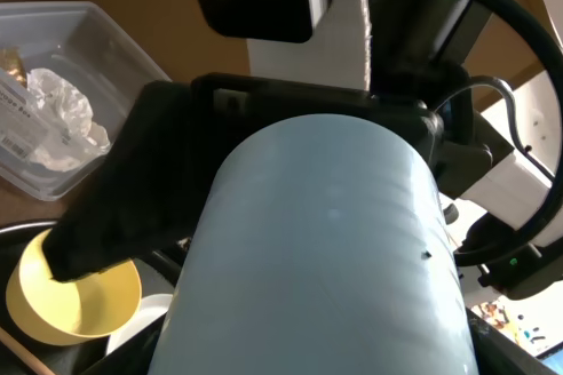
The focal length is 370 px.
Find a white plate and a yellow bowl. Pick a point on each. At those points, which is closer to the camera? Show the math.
White plate: at (153, 304), depth: about 46.4 cm
Yellow bowl: at (68, 313), depth: about 37.0 cm
Comparison: 37.0 < 46.4
Closer to the camera: yellow bowl
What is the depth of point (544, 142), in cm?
285.4
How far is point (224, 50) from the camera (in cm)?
79.2
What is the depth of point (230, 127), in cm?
13.6
